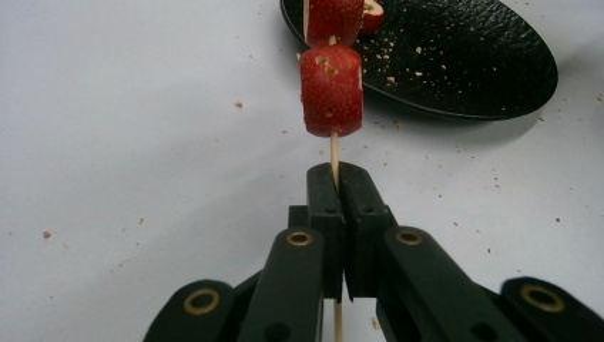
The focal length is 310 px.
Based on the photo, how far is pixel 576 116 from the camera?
0.229 meters

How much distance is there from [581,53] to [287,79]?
294mm

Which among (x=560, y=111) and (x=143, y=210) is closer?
(x=143, y=210)

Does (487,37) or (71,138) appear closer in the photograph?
(71,138)

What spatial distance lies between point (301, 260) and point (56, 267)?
0.108 m

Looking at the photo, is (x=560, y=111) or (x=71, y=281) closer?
(x=71, y=281)

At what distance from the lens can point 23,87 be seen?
16.3 cm

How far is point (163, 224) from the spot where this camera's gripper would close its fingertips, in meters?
0.074

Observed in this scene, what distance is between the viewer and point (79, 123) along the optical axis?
155mm

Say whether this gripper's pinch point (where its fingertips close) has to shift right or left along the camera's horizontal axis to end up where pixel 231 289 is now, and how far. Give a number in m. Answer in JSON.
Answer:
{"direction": "left", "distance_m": 0.024}

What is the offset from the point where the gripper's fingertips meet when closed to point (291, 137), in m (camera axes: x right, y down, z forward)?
(-0.016, -0.025, 0.060)

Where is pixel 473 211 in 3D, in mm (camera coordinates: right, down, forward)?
(91, 22, 162)

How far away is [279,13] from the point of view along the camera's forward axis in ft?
0.808

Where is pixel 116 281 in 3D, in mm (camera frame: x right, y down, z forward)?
(-70, 42, 116)

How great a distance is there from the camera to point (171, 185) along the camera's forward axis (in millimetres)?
143

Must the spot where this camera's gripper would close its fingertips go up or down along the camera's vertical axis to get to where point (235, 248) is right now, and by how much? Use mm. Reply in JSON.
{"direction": "down", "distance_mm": 26}

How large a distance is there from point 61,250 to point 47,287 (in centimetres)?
1.4

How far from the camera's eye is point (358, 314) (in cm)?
11.9

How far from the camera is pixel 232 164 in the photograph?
6.12 inches

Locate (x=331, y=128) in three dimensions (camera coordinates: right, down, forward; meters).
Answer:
(0.009, -0.013, 0.096)

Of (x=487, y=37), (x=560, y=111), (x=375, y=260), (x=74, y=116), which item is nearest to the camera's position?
(x=375, y=260)

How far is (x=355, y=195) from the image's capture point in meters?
0.084

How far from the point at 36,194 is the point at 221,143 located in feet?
0.269

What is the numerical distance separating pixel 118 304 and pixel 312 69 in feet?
0.352

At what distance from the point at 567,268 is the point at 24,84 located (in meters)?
0.295

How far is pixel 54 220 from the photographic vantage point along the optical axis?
126mm

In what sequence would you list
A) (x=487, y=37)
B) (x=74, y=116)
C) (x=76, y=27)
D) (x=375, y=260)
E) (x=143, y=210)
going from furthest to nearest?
(x=487, y=37), (x=76, y=27), (x=74, y=116), (x=143, y=210), (x=375, y=260)
